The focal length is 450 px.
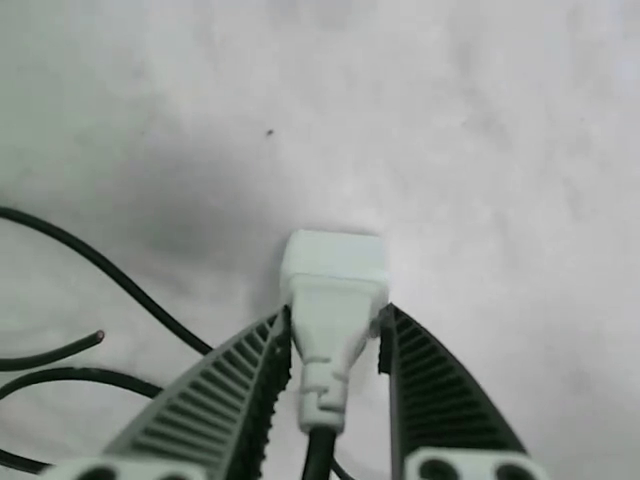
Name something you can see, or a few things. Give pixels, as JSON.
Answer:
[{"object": "white connector", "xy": [335, 286]}, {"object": "table", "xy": [481, 121]}]

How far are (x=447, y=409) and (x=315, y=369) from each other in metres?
0.03

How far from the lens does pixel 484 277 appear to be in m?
0.16

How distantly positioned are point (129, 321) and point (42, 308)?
3.5cm

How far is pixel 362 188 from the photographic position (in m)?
0.15

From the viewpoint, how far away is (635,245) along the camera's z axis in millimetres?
149

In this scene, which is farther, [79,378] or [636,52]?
[79,378]

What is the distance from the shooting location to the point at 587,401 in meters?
0.19

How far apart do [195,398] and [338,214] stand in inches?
3.34

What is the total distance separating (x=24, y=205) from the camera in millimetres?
166

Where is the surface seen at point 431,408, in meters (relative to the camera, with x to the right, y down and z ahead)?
(0.024, 0.034, 0.088)

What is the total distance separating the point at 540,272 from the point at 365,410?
0.09m

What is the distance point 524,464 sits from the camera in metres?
0.08

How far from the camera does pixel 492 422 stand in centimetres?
8.4

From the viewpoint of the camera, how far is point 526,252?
15.6cm

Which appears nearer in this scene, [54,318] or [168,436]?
[168,436]

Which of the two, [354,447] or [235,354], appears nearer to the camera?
[235,354]

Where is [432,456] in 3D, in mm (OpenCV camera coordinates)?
(20, 37, 76)
